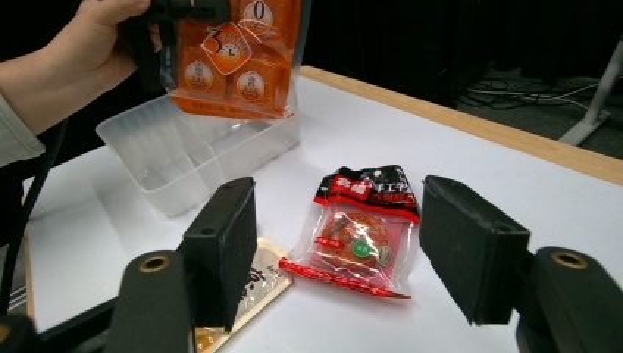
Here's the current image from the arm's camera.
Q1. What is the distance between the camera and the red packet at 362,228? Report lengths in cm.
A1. 29.7 centimeters

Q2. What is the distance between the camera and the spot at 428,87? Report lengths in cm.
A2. 166.5 centimeters

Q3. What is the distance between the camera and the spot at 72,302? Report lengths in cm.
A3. 31.1 centimeters

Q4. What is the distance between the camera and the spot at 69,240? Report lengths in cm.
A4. 38.0 centimeters

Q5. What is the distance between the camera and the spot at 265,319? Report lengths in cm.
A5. 26.6 centimeters

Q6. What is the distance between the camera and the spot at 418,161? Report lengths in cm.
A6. 39.5 centimeters

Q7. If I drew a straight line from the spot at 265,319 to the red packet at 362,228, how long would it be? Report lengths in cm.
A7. 11.6 centimeters

